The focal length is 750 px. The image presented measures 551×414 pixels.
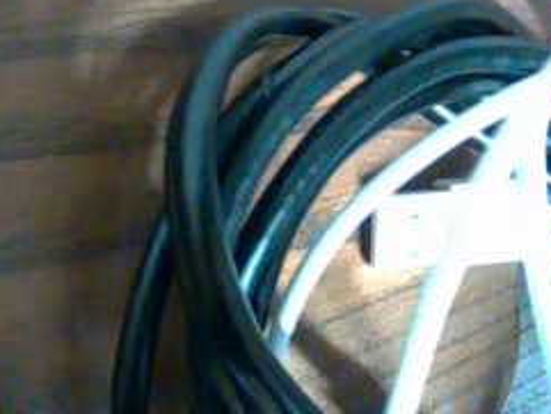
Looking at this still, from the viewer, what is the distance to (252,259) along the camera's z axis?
0.096 metres

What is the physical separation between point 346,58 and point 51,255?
46 millimetres

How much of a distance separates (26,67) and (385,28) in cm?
4.8

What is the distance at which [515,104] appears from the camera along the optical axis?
0.113 m

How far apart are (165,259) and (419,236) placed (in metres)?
0.050

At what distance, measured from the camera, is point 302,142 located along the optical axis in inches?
3.98

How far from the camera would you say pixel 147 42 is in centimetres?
9.5

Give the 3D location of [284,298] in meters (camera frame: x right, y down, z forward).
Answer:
(0.001, 0.013, 0.110)

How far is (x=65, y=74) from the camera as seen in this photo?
0.088 m

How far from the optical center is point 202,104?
0.298ft

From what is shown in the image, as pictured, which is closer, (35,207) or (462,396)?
(35,207)

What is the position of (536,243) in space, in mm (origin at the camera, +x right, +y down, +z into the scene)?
(40, 6, 125)

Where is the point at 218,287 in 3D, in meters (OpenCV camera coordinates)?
(-0.007, 0.009, 0.087)

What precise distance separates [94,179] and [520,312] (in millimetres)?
97

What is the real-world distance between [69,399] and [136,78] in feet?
0.140

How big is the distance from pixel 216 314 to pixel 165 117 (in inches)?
1.08

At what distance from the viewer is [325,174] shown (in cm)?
10.1

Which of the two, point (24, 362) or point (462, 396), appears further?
point (462, 396)

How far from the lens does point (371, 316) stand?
5.04 inches

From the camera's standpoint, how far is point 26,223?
8.7 cm
